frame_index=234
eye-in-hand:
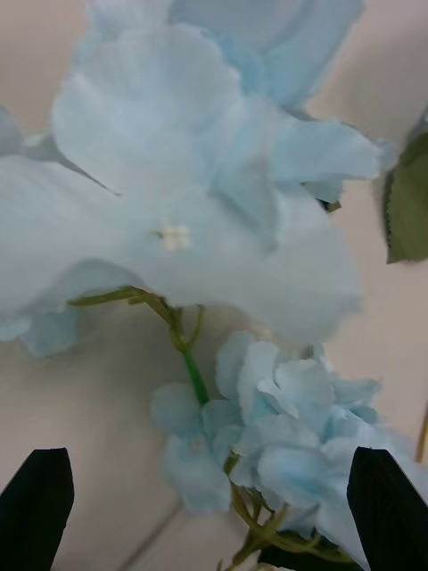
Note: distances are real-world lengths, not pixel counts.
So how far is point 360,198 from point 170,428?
approx. 18.0 centimetres
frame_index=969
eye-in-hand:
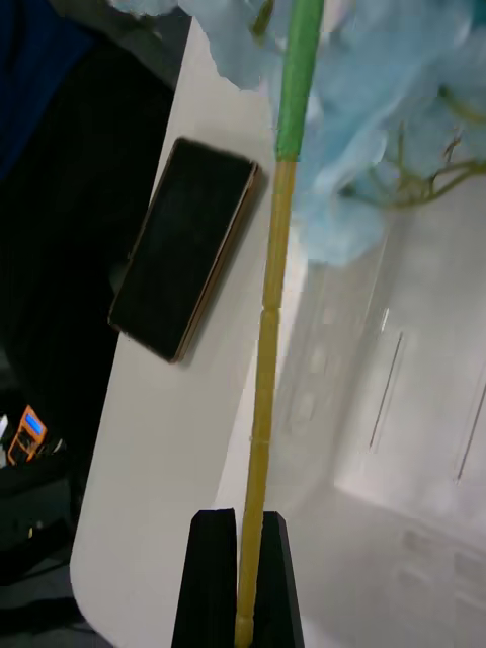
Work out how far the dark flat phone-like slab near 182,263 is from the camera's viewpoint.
approx. 30.7 centimetres
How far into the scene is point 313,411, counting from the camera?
approx. 21.4 centimetres
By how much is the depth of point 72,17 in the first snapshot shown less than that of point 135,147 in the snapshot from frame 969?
35.4 centimetres
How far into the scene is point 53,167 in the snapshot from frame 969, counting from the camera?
approx. 52.5 centimetres
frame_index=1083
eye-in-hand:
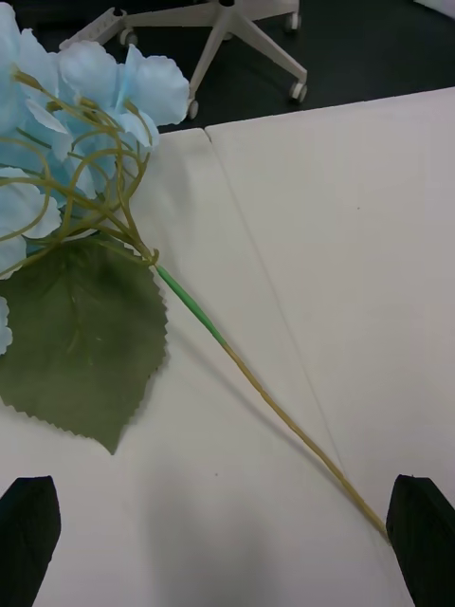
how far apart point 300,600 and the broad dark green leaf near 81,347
approx. 13.6 centimetres
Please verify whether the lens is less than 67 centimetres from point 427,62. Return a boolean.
false
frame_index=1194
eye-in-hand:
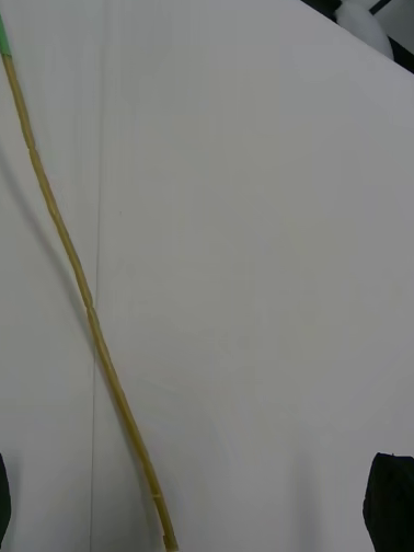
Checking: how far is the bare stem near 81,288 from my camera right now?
approx. 13.1 centimetres
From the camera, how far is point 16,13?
approx. 14.5 centimetres
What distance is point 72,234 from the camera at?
approx. 13.7 centimetres
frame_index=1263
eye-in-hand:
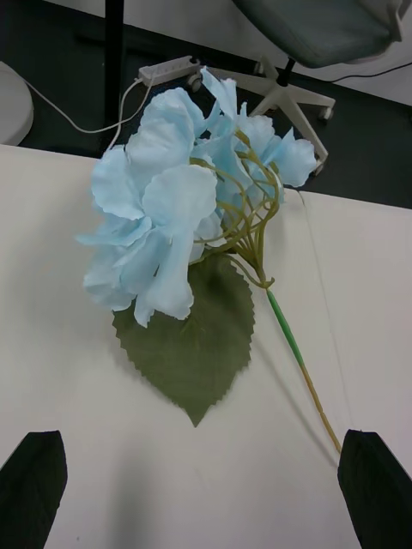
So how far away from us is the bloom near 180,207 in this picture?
approx. 13.3 centimetres
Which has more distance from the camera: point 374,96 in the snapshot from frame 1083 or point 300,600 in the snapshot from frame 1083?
point 374,96 in the snapshot from frame 1083
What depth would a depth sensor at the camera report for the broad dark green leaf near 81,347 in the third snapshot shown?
approx. 16.8 centimetres
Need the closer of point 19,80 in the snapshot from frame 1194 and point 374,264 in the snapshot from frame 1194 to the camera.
point 19,80 in the snapshot from frame 1194
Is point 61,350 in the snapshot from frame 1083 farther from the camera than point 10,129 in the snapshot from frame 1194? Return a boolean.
true
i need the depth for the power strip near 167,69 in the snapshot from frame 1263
approx. 141.4 centimetres
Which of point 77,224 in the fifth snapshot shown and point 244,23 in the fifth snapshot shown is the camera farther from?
point 244,23 in the fifth snapshot shown
